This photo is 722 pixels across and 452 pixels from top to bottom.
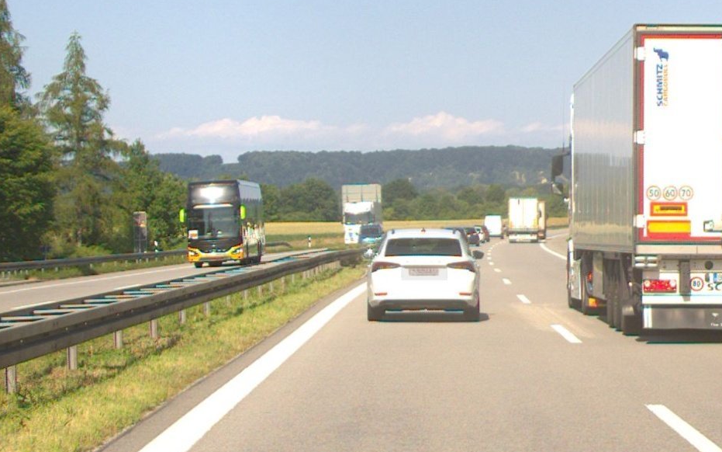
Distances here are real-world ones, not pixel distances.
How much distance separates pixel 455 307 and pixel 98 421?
20.9 meters

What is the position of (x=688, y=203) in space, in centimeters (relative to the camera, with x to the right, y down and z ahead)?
(404, -28, 3266)

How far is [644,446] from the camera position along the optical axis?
17.9 m

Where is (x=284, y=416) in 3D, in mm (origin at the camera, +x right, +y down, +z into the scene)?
(-588, 1449, 20358)

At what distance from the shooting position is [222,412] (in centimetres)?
2109

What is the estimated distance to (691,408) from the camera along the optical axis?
70.4 ft

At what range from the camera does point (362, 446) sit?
1780 centimetres

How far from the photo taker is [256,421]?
20.1 metres

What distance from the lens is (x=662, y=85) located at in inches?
1279

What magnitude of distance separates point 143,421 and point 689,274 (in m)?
14.1

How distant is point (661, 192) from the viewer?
32.6 m

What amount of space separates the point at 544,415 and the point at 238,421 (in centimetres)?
238

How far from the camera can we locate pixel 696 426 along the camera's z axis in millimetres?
19562

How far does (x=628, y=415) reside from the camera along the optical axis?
20.8m

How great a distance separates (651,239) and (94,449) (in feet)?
59.9

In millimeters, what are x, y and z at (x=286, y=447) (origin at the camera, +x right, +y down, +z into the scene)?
(-497, 1468, 17775)
